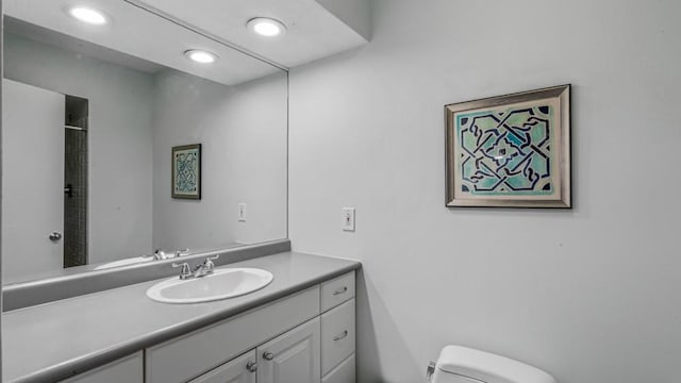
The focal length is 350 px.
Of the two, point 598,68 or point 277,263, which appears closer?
point 598,68

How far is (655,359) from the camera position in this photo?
119 cm

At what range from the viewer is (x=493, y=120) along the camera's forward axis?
1.46 metres

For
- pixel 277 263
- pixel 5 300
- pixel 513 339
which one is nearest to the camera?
pixel 5 300

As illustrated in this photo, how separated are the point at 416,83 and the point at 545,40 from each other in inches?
20.9

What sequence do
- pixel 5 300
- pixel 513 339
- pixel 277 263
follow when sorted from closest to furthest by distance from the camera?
pixel 5 300
pixel 513 339
pixel 277 263

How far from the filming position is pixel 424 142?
1637mm

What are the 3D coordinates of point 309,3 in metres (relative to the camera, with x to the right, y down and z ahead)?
(-0.13, -0.79, 1.48)

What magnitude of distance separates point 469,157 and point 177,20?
1.44 metres

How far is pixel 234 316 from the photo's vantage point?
1.20 metres

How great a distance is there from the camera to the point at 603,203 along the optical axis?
4.14ft

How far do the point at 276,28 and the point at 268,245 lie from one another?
114 centimetres

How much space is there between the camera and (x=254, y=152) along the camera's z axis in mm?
2086

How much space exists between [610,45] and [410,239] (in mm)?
1070

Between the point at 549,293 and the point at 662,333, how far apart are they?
13.3 inches

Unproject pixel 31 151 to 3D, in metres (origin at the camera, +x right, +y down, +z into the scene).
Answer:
(-1.09, -0.14, 1.24)

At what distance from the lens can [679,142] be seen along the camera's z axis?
115 cm

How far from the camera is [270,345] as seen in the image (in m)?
1.32

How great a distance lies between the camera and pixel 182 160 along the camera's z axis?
5.69 feet

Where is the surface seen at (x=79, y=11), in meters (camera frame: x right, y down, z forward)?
(-1.01, -0.70, 1.36)

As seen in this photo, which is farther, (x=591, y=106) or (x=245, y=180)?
(x=245, y=180)

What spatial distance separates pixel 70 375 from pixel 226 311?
415mm

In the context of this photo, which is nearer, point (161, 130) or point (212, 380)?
point (212, 380)
